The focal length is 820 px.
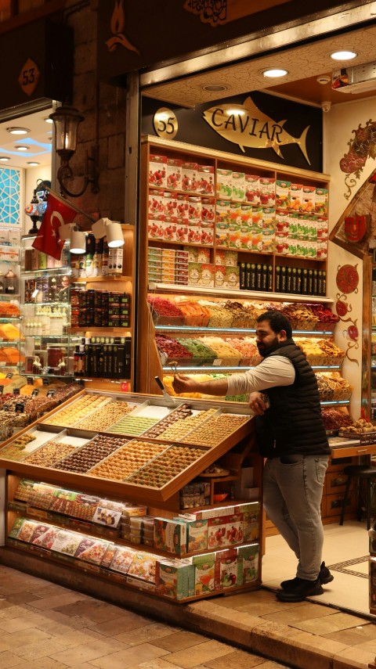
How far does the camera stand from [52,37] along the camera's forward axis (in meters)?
7.99

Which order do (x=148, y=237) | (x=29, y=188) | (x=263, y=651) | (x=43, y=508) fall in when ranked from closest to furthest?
(x=263, y=651)
(x=43, y=508)
(x=148, y=237)
(x=29, y=188)

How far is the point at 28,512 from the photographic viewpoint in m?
6.46

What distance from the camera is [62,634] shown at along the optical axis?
16.1 ft

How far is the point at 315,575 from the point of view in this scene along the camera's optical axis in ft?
17.3

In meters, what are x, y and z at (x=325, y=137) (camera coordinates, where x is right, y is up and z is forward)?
(1.56, 2.23, 9.27)

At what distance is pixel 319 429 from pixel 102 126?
3.97 metres

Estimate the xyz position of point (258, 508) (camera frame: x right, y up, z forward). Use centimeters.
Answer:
(48, -118, 555)

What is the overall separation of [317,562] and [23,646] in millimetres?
1895

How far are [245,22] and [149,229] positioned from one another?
2205mm

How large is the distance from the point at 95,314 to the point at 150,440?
1831mm

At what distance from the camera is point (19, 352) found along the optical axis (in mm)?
8234

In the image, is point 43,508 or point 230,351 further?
point 230,351

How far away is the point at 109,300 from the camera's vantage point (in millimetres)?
7223

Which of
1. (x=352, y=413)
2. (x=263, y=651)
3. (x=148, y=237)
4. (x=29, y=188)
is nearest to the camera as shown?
(x=263, y=651)

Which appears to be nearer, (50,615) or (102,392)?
(50,615)

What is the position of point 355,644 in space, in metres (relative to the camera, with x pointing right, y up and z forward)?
(0.90, -1.68, 4.43)

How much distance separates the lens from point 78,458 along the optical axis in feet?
19.9

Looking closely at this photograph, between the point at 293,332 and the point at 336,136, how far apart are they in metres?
2.34

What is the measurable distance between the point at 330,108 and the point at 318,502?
5.33 meters

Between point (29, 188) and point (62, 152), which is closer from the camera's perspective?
point (62, 152)

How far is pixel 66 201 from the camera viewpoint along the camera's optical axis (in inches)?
303

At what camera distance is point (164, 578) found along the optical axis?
5.11m
